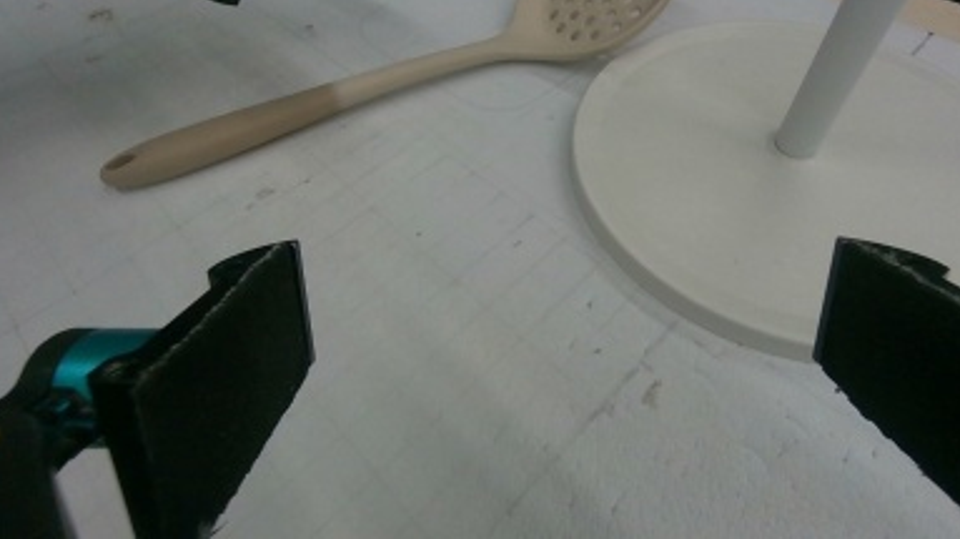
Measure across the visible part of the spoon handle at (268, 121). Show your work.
Actual span ≈ 22.1 cm
Edges: (104, 177), (508, 42)
Apparent span = √((508 - 104)² + (177 - 42)²) = 426 px
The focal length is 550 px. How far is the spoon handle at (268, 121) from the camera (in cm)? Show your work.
Depth = focal length × actual span / apparent span = 550 × 22.1 / 426 = 28.5 cm
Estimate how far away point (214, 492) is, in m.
0.066
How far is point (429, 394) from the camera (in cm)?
20.1
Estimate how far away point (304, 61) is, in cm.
33.2
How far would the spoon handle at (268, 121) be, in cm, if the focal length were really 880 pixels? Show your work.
Depth = focal length × actual span / apparent span = 880 × 22.1 / 426 = 45.7 cm
